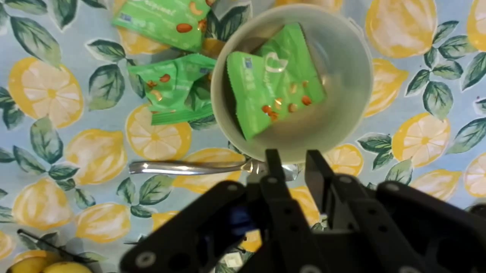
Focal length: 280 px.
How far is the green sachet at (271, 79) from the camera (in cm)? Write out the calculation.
Actual size: about 6.7 cm
Opposite edges: (257, 51), (289, 114)
Size in the image = sqrt((289 - 257)^2 + (114 - 51)^2) = 71 px
Distance = focal length * actual size / size in the image = 280 * 6.7 / 71 = 26.4 cm
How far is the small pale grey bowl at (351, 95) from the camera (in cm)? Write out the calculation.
Actual size: about 14.1 cm
Opposite edges: (219, 54), (363, 114)
Size in the image = sqrt((363 - 219)^2 + (114 - 54)^2) = 156 px
Distance = focal length * actual size / size in the image = 280 * 14.1 / 156 = 25.3 cm
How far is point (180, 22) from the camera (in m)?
0.259
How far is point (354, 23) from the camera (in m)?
0.286
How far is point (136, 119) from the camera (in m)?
0.318
